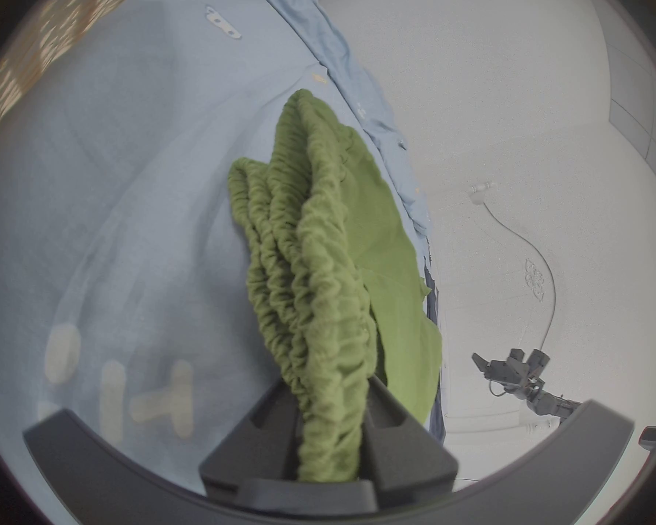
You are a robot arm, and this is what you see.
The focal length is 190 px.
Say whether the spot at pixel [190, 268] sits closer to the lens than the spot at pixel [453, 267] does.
yes
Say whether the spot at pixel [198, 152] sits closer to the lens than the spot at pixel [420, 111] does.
yes
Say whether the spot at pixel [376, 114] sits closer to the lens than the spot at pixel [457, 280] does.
yes
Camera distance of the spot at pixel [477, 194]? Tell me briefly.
Close to 1.026 m.
